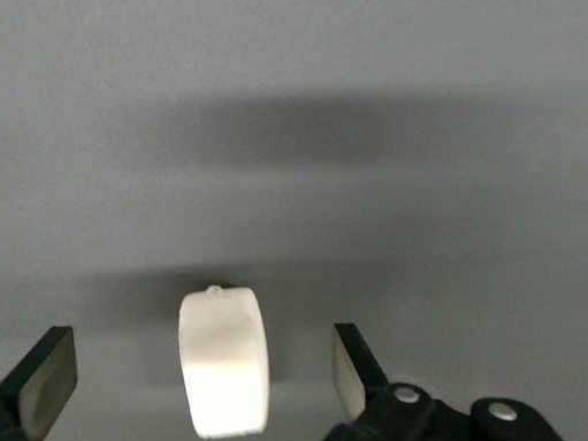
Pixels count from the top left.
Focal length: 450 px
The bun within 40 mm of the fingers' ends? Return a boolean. true
